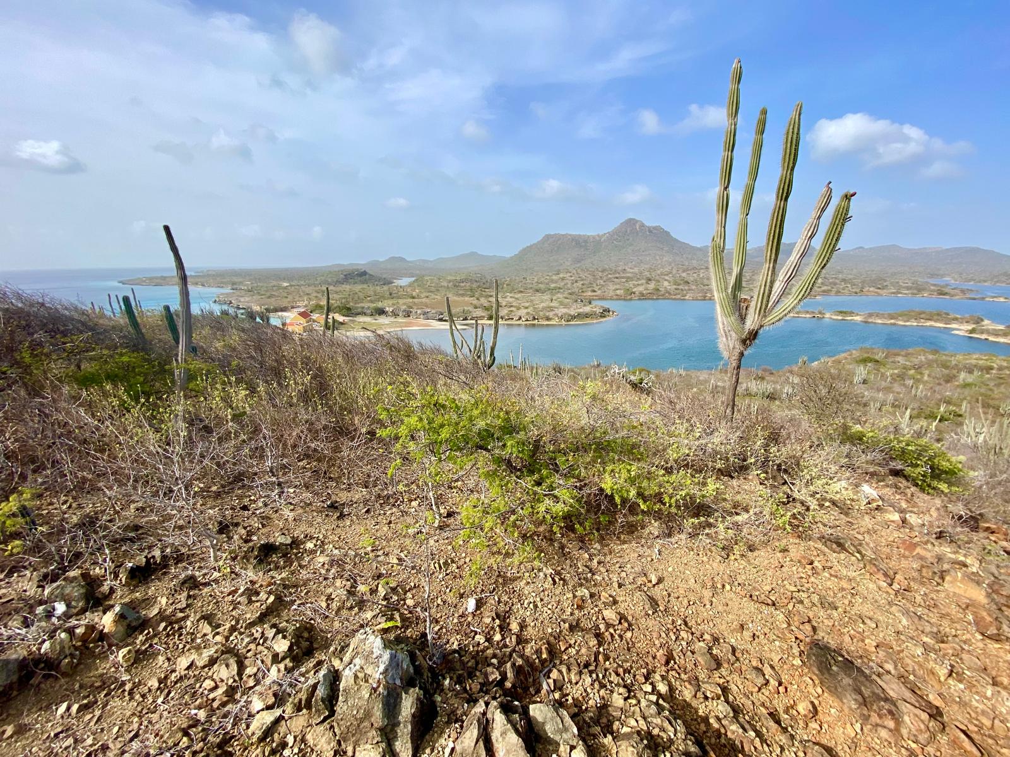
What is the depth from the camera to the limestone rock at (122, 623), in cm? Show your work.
Edge pixels: (108, 640), (137, 612)
Real span across the line of sight: about 21.6 cm
Span in the image = sqrt((137 - 108)^2 + (640 - 612)^2) = 40 px
Focal length: about 400 px
Depth = focal length * real span / span in the image = 400 * 21.6 / 40 = 216.0 cm
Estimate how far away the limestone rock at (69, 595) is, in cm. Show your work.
Edge pixels: (46, 601), (83, 577)
Real span across the line of sight: about 24.4 cm
Span in the image = sqrt((83 - 46)^2 + (601 - 577)^2) = 44 px
Depth = focal length * real span / span in the image = 400 * 24.4 / 44 = 221.8 cm
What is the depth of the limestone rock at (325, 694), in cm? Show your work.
Edge pixels: (325, 666), (321, 721)
Real span across the line of sight: about 24.8 cm
Span in the image = sqrt((325 - 321)^2 + (721 - 666)^2) = 55 px
Depth = focal length * real span / span in the image = 400 * 24.8 / 55 = 180.4 cm
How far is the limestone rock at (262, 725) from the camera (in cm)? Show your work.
Edge pixels: (278, 708), (252, 741)
Real span across the line of sight: about 17.9 cm
Span in the image = sqrt((278 - 252)^2 + (741 - 708)^2) = 42 px
Depth = focal length * real span / span in the image = 400 * 17.9 / 42 = 170.5 cm
